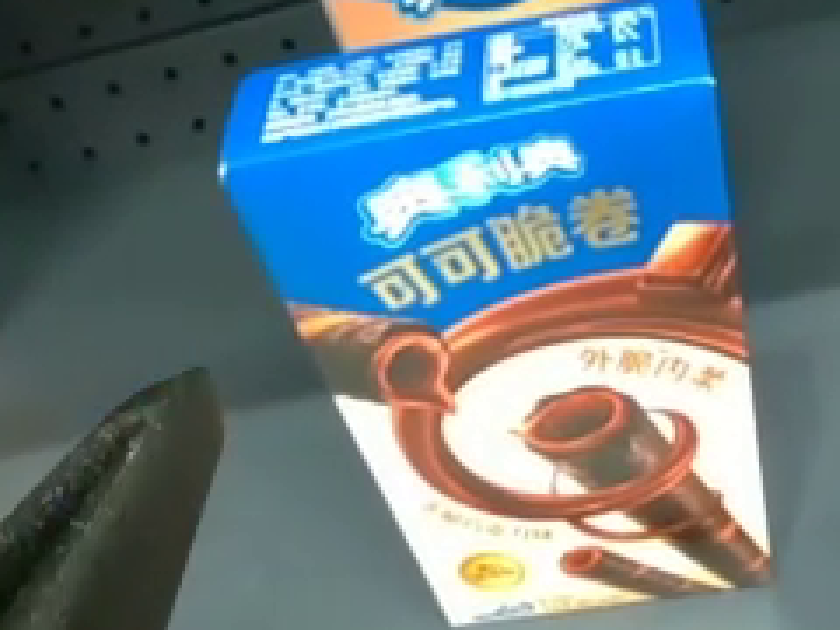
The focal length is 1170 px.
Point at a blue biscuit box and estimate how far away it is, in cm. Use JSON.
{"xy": [477, 180], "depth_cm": 19.9}
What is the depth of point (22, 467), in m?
0.385
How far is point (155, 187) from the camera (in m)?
0.478
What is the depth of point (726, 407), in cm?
24.8
